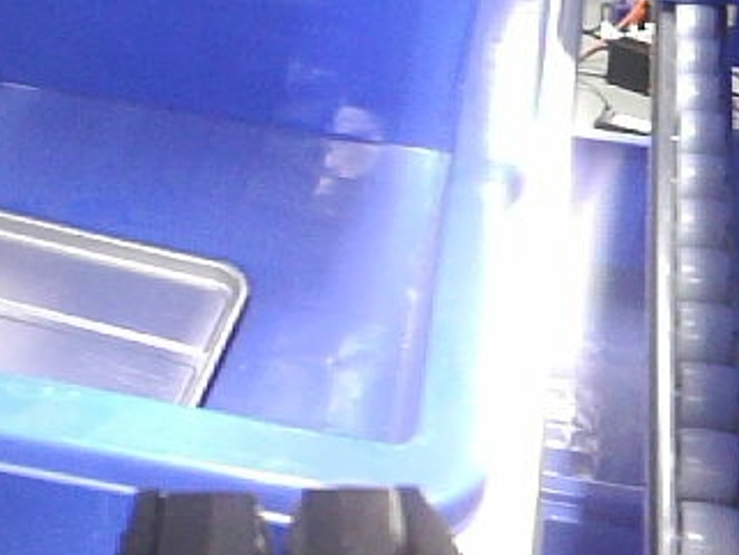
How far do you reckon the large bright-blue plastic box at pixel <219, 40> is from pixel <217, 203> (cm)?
about 8.1 cm
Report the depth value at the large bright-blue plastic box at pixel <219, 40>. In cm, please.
about 55.2 cm
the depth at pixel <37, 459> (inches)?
about 10.0 in
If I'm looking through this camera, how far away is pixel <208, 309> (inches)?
about 19.7 in
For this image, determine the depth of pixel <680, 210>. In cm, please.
about 58.8 cm
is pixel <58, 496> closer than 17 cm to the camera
no
